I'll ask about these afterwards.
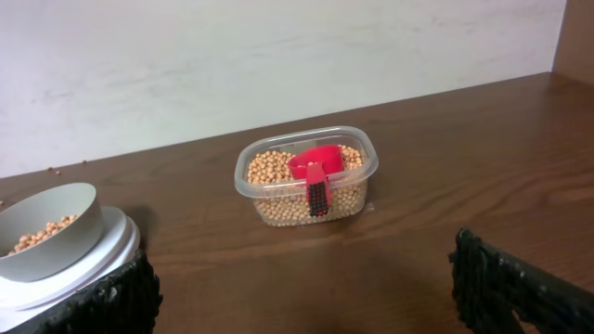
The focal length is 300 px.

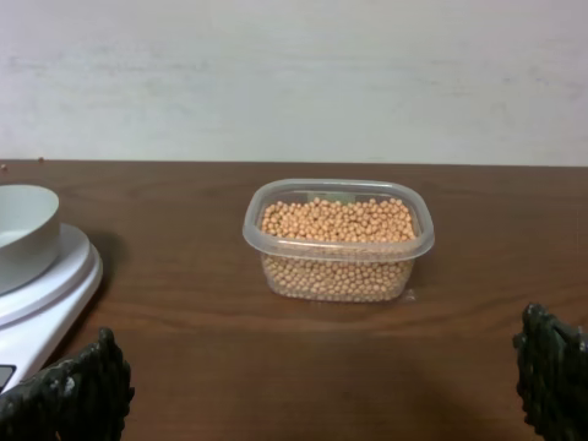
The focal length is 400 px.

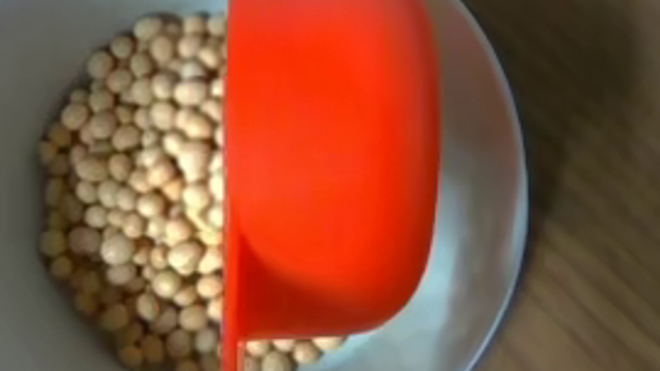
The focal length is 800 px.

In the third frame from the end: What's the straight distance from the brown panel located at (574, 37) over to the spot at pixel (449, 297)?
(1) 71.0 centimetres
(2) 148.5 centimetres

1

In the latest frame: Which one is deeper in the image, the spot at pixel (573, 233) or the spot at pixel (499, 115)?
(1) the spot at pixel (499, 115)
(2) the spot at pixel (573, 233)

2

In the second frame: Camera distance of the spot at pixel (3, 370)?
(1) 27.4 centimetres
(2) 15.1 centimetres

1

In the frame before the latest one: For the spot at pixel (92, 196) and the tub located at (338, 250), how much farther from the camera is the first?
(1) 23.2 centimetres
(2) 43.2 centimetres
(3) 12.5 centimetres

1

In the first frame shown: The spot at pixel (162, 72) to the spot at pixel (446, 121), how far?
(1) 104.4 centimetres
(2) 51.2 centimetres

2

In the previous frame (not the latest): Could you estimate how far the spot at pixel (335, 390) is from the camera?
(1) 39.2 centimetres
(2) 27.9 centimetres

2

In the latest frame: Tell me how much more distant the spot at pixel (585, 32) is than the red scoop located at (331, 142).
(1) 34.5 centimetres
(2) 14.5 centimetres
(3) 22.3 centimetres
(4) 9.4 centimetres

2

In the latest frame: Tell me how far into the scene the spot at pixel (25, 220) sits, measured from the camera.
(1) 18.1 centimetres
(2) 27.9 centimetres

1

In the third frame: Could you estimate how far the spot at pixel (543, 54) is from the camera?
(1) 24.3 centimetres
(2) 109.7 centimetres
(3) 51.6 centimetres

1

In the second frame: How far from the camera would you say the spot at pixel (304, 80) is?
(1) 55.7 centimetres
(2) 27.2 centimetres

1

